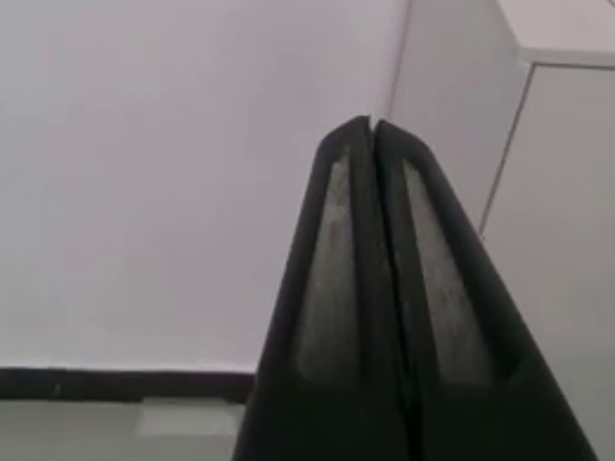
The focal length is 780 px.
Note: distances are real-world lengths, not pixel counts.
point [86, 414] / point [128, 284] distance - 25.2 centimeters
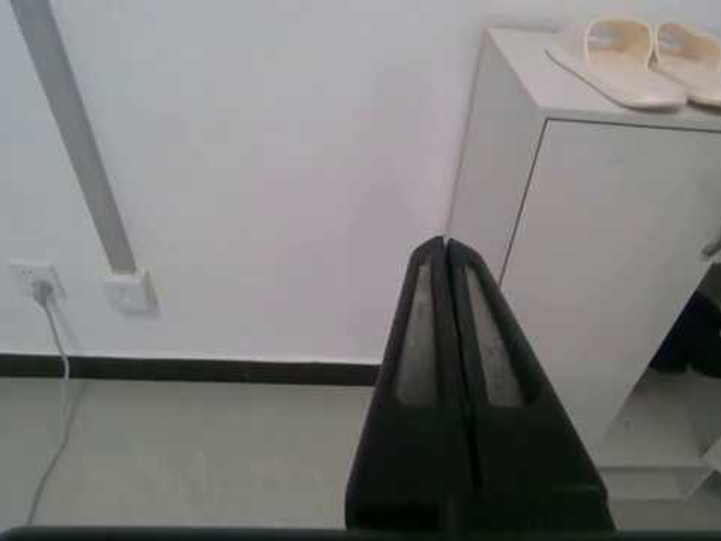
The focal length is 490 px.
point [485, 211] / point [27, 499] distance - 99.3 centimeters
